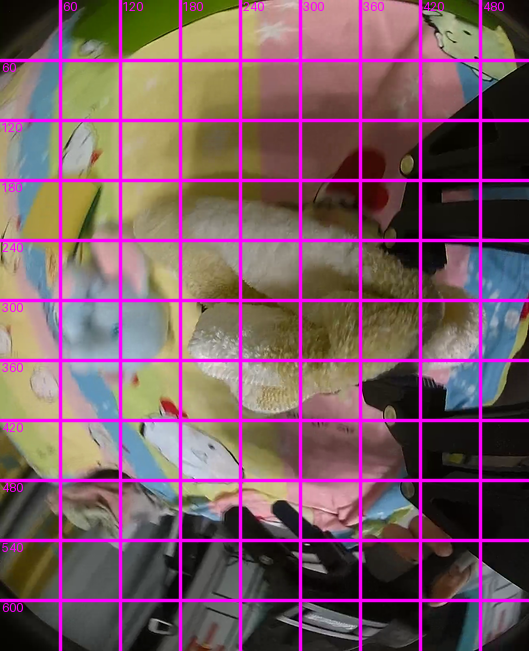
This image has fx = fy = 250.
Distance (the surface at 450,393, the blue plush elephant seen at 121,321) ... 21.8 cm
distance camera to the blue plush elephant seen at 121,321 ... 13.9 cm
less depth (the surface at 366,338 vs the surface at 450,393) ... the surface at 366,338
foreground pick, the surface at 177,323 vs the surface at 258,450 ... the surface at 177,323
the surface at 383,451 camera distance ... 19.2 cm
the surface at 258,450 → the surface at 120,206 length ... 26.4 cm
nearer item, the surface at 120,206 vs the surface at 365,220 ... the surface at 365,220
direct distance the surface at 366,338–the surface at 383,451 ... 17.6 cm
